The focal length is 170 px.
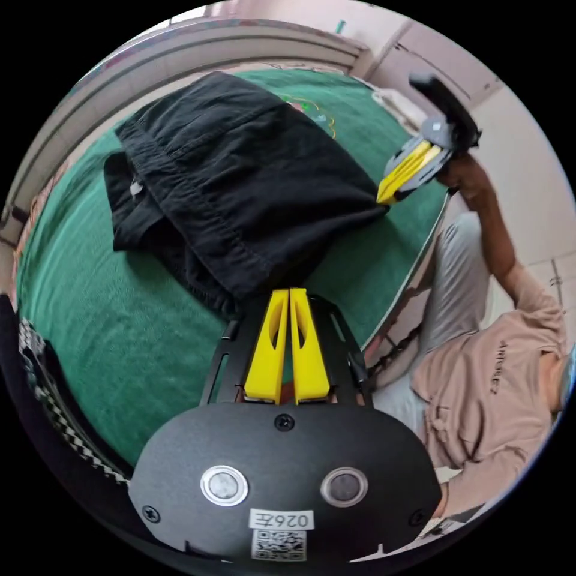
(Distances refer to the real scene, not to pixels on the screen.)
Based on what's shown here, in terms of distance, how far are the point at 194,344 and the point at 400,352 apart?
1.740 ft

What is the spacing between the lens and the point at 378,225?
0.243 metres

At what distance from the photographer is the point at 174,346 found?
0.162 metres

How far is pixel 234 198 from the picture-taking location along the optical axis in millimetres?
174

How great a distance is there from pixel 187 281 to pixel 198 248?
0.038m

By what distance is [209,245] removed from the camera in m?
0.162

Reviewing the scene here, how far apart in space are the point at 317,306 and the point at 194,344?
0.490 ft

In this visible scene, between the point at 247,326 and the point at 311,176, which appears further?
the point at 311,176

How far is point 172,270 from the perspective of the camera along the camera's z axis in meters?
0.164

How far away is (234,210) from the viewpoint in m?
0.171

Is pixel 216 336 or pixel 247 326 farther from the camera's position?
pixel 216 336

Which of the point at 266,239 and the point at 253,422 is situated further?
the point at 266,239

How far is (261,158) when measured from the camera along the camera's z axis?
0.623 feet

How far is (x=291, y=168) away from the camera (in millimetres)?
199

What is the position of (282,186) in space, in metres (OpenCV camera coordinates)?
(-0.009, -0.136, 0.190)

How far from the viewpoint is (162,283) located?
16.5cm

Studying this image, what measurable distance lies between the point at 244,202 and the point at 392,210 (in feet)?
0.854

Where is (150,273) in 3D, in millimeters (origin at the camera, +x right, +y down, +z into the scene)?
(-169, -25, 162)

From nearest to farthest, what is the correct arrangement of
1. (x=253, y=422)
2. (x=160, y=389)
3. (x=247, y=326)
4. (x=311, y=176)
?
(x=253, y=422), (x=247, y=326), (x=160, y=389), (x=311, y=176)

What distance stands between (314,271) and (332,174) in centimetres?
15.7

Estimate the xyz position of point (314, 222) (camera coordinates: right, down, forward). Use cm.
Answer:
(3.1, -8.9, 19.8)

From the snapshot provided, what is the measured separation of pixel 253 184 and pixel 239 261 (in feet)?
0.346

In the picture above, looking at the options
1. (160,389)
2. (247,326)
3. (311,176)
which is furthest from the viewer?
(311,176)
